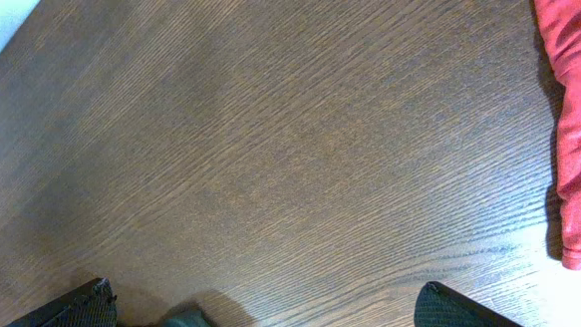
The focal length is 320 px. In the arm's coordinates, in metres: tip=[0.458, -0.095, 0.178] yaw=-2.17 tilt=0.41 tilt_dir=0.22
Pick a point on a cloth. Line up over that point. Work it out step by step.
Cloth: at (561, 39)
Spot straight below the gripper: (333, 188)
Error right in the image ~ 0.137 m
Error up in the image ~ 0.104 m
Image right, in the arm's axes = (cos(yaw), sin(yaw)) = (cos(-2.17), sin(-2.17)) = (-0.564, -0.826)
Image up, in the arm's axes = (-sin(yaw), cos(yaw)) = (0.826, -0.564)
Move = error right * image right + error up * image up = 0.137 * (-0.564, -0.826) + 0.104 * (0.826, -0.564) = (0.009, -0.172) m
New position = tip + move = (0.458, -0.095) + (0.009, -0.172) = (0.467, -0.267) m
Length of the move = sqrt(0.009**2 + (-0.172)**2) = 0.172 m
Lined up already (within 0.02 m)? 0.172 >= 0.02, so no
